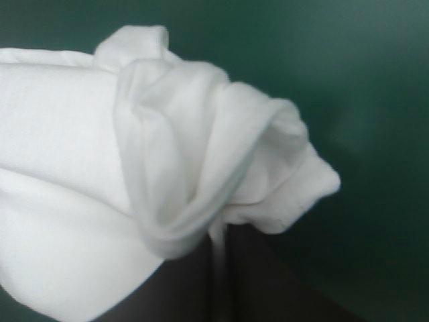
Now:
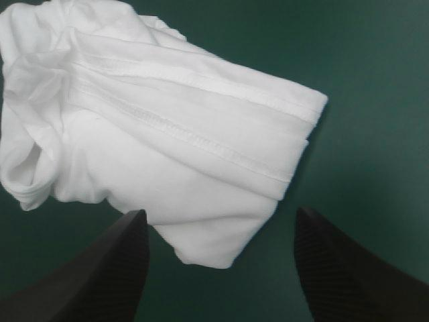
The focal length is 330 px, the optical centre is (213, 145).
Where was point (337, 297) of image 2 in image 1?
on the gripper
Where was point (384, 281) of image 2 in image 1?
on the gripper
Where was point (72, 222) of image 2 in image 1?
out of view
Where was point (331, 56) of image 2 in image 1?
out of view
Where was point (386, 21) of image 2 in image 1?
out of view
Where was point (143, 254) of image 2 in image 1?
on the gripper
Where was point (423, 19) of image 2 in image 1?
out of view
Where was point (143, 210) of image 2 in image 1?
on the gripper
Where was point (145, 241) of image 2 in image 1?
on the gripper
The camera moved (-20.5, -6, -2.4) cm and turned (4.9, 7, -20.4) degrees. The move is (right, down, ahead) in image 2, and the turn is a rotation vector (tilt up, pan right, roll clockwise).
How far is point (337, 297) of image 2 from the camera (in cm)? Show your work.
Match in image 1: it moves with the camera, so can't triangulate
Depth ≈ 8.4 cm
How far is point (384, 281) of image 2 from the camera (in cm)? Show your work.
Match in image 1: it moves with the camera, so can't triangulate
Depth ≈ 7.3 cm
